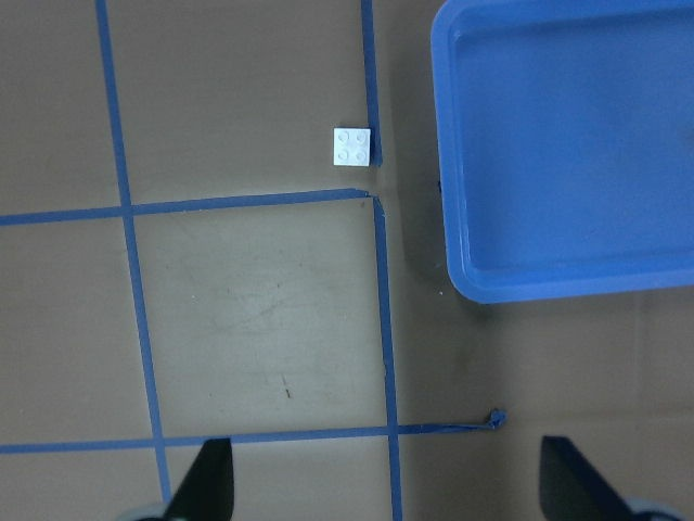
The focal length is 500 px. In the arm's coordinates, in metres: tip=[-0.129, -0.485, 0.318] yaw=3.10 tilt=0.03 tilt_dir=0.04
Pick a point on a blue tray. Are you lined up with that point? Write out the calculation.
Blue tray: pixel (565, 97)
Where the gripper would land: (376, 282)
Error right in the image ≈ 0.172 m
Error up in the image ≈ 0.166 m
Image right, in the arm's axes = (cos(yaw), sin(yaw)) = (cos(3.10), sin(3.10)) = (-0.999, 0.042)
Image up, in the arm's axes = (-sin(yaw), cos(yaw)) = (-0.042, -0.999)
Move = error right × image right + error up × image up = 0.172 × (-0.999, 0.042) + 0.166 × (-0.042, -0.999) = (-0.179, -0.159) m
Target = tip + move = (-0.129, -0.485) + (-0.179, -0.159) = (-0.308, -0.644) m
Length of the move = √((-0.179)² + (-0.159)²) = 0.239 m
Lined up (within 0.02 m)? 0.239 ≥ 0.02, so no
